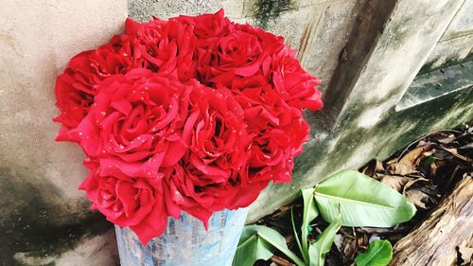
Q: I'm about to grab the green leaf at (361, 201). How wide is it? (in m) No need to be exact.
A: 0.11 m
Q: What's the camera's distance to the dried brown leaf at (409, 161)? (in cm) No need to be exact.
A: 163 cm
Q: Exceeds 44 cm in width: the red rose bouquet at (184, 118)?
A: no
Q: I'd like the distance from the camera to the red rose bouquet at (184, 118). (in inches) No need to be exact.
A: 35 in
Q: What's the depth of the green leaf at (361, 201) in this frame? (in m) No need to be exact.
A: 1.43 m
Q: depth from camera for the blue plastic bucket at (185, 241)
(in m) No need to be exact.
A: 1.01 m
